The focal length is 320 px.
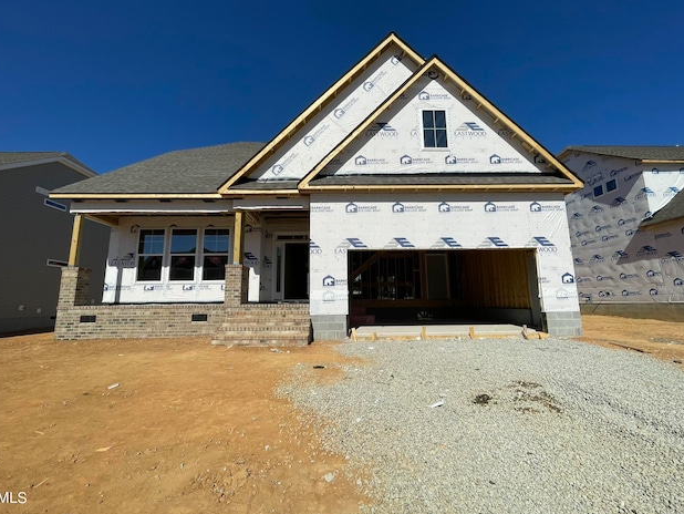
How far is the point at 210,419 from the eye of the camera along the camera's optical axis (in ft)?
13.4

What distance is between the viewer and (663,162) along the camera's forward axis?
1666 centimetres

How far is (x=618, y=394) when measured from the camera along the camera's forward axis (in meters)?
4.75

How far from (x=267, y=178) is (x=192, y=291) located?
551 cm

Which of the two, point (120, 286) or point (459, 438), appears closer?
point (459, 438)

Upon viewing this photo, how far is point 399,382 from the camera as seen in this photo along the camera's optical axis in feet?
17.8

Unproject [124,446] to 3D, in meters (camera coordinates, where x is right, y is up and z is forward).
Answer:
(-2.37, -2.06, 3.49)

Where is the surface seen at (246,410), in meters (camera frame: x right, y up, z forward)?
(-1.30, -2.07, 4.35)

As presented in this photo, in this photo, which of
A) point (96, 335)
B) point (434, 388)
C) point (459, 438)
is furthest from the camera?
point (96, 335)

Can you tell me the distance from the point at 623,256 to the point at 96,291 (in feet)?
101

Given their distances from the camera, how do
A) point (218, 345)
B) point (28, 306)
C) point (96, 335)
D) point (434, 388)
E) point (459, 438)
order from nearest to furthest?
1. point (459, 438)
2. point (434, 388)
3. point (218, 345)
4. point (96, 335)
5. point (28, 306)

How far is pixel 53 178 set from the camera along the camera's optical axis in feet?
57.5

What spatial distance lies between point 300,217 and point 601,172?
734 inches

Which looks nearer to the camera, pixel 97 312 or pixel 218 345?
pixel 218 345

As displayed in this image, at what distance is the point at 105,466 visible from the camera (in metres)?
3.14

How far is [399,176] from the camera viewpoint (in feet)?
35.0

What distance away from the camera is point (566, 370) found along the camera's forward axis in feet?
19.7

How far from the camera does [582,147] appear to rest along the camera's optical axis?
69.4ft

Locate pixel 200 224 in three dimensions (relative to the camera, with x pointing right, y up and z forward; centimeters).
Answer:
(-585, 136, 1326)

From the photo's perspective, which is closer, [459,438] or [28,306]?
[459,438]

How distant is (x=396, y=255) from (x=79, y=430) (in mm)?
13611

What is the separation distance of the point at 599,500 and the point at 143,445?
14.1 feet

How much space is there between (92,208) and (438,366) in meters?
12.6
